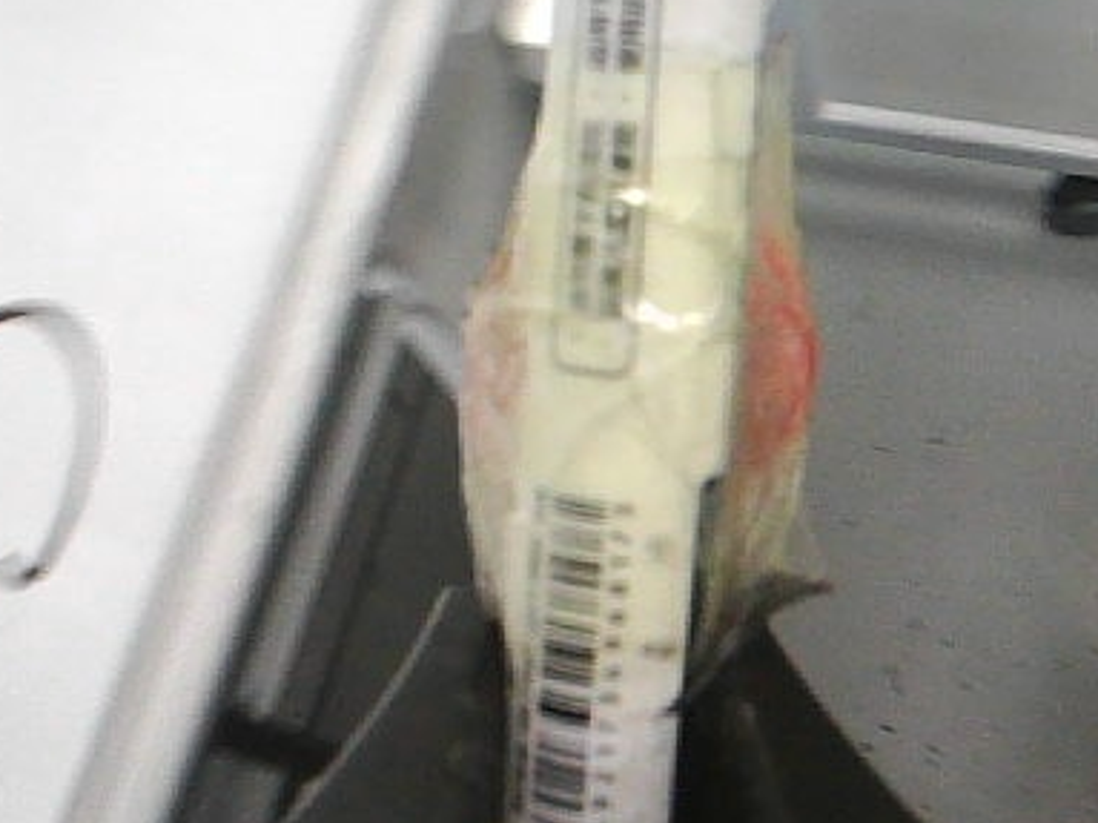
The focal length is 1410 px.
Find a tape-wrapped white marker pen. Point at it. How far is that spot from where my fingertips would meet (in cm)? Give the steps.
Where the fingertips would meet: pixel (596, 694), depth ≈ 11.6 cm
Tape-wrapped white marker pen: pixel (609, 319), depth ≈ 9.0 cm
Forward = object depth - fingertip depth = 9.0 - 11.6 = -2.6 cm
Right of the fingertips ≈ 0.1 cm
Down from the fingertips ≈ -3.1 cm
Straight-line distance = √(forward² + right² + down²) = √((-2.6)² + 0.1² + (-3.1)²) = 4.0 cm
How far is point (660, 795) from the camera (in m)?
0.10
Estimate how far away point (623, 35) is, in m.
0.09
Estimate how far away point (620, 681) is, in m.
0.09
